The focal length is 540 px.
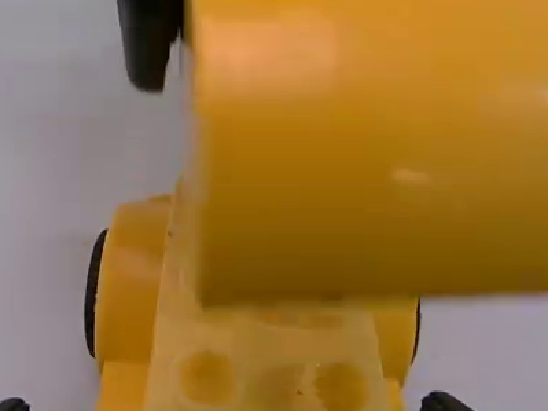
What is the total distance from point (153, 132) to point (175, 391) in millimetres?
112

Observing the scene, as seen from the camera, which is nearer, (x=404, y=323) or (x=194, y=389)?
(x=194, y=389)

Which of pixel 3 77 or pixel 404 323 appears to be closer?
pixel 404 323

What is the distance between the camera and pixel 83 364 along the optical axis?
0.108 m

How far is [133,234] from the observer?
0.095 m

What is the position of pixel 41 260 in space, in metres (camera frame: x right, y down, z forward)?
(-0.056, 0.013, 0.125)

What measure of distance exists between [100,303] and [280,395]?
3.9 cm

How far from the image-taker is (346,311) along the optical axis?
0.079m

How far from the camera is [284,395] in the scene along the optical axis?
0.221 feet

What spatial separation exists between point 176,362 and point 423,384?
69 mm

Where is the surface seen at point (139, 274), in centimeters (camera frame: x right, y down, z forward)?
(-2.3, 1.2, 9.1)

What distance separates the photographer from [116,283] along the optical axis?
0.090 meters

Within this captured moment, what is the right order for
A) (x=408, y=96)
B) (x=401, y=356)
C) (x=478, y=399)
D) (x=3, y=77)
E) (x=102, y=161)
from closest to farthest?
(x=408, y=96)
(x=401, y=356)
(x=478, y=399)
(x=102, y=161)
(x=3, y=77)

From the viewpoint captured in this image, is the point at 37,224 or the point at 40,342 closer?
the point at 40,342

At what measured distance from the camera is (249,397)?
0.066m

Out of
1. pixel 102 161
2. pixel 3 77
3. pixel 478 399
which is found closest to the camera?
pixel 478 399

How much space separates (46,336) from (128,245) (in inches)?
1.43

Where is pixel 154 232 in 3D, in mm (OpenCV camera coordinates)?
(-22, 5, 96)

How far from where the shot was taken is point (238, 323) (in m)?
0.073

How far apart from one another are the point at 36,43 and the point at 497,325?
176mm

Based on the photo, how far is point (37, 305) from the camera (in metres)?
0.116

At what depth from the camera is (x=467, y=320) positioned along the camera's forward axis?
0.428 ft

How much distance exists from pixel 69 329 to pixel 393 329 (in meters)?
0.069
